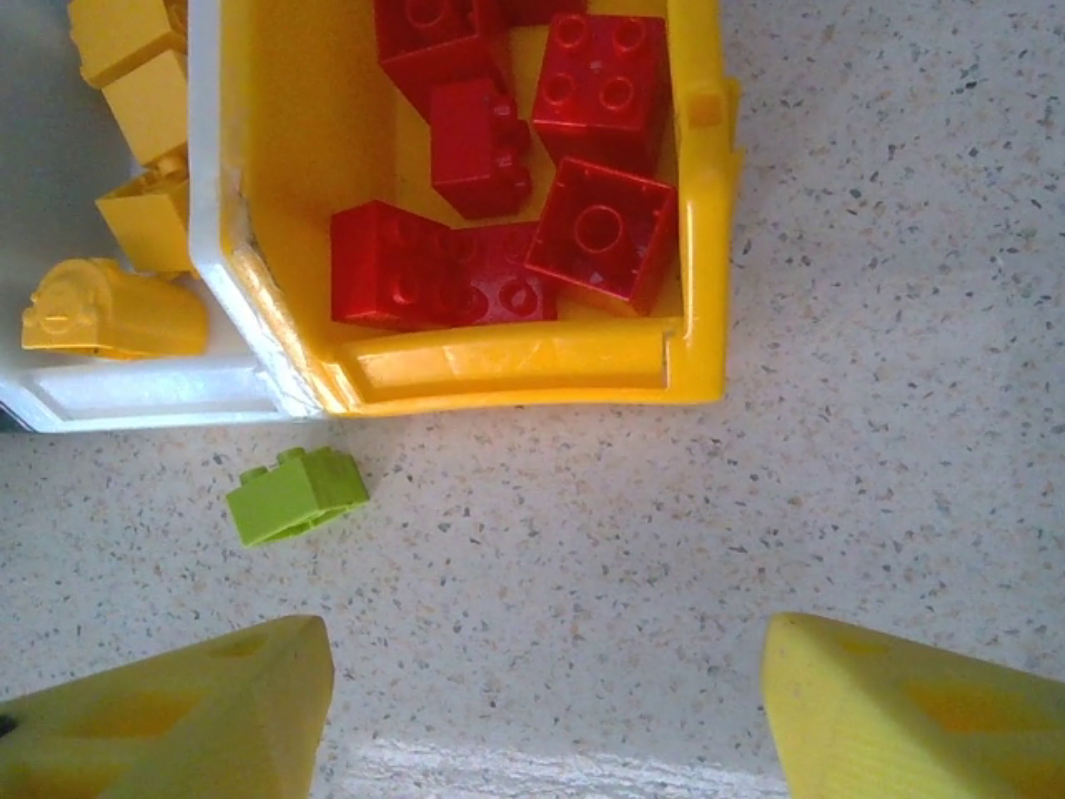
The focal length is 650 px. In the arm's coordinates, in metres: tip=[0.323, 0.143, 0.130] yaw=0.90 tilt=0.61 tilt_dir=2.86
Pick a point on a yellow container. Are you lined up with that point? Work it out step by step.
Yellow container: pixel (516, 367)
Spot straight below the gripper: (638, 549)
Gap right in the image ≈ -0.027 m
Gap up in the image ≈ 0.054 m
Image right, in the arm's axes = (cos(yaw), sin(yaw)) = (cos(0.90), sin(0.90)) = (0.622, 0.783)
Image up, in the arm's axes = (-sin(yaw), cos(yaw)) = (-0.783, 0.622)
Move = gap right · image right + gap up · image up = -0.027 · (0.622, 0.783) + 0.054 · (-0.783, 0.622) = (-0.059, 0.012) m
Goal = tip + move = (0.323, 0.143) + (-0.059, 0.012) = (0.264, 0.155) m
Distance to move = √((-0.059)² + 0.012²) = 0.060 m
Lined up (within 0.02 m)? 0.060 ≥ 0.02, so no
